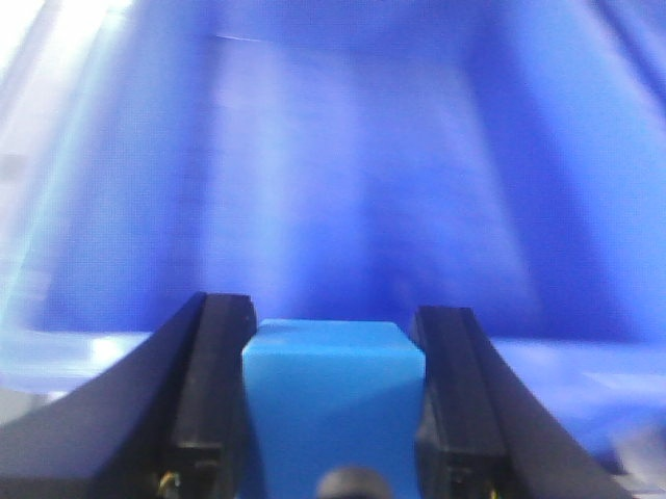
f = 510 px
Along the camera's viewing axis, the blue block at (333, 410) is 0.094 meters out.
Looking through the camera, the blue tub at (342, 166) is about 0.480 meters away.
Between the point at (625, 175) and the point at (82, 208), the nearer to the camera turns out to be the point at (82, 208).
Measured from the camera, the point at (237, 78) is 0.535 meters away.
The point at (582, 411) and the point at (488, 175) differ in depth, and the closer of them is the point at (582, 411).
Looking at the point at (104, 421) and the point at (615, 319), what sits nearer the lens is the point at (104, 421).
